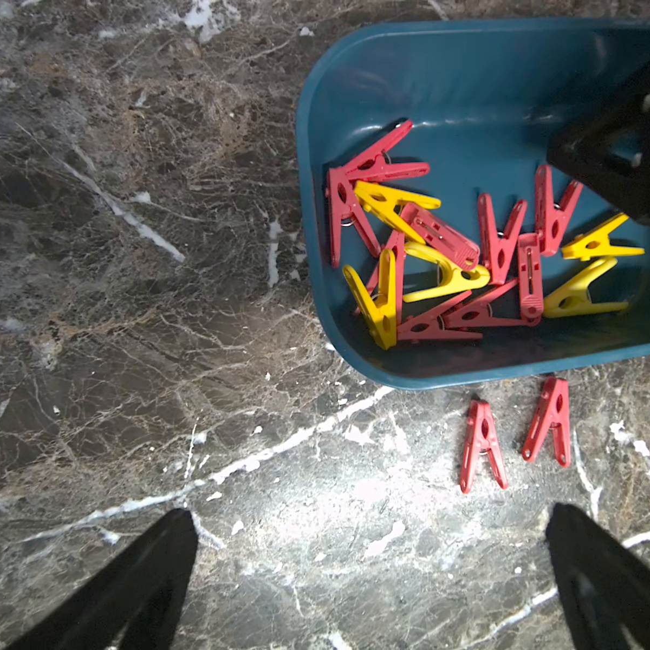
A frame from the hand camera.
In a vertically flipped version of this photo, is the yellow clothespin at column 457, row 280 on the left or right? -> right
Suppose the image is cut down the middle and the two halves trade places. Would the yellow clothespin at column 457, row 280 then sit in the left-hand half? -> yes
